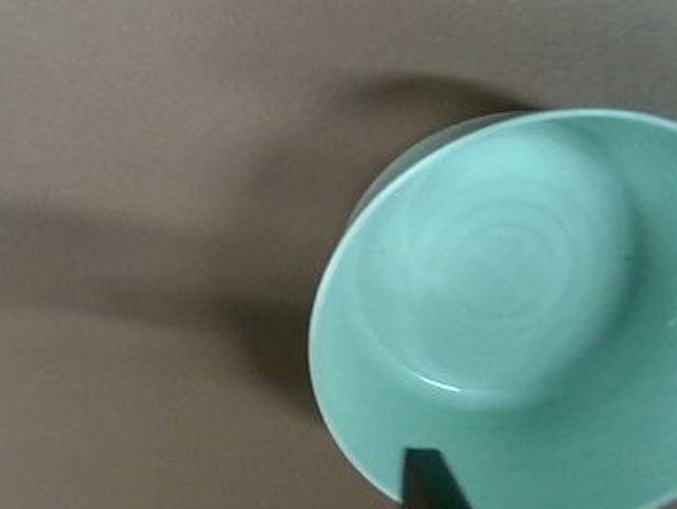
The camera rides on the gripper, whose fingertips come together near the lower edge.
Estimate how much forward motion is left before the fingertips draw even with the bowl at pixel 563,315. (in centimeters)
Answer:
7.0 cm.
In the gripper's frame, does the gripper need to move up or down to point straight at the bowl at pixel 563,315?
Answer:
Up.
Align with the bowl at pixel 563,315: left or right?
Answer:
Right.
